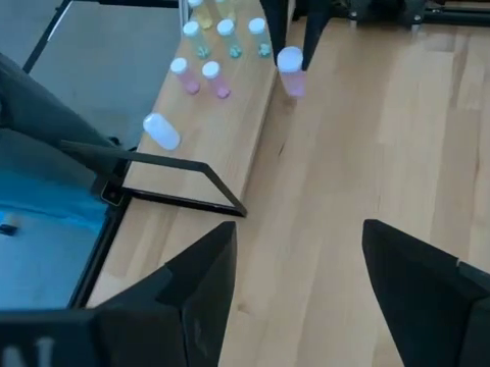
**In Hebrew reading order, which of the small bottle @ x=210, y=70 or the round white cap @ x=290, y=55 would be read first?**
The round white cap.

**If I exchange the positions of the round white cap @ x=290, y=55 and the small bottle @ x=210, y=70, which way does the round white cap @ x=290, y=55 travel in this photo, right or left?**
Left.

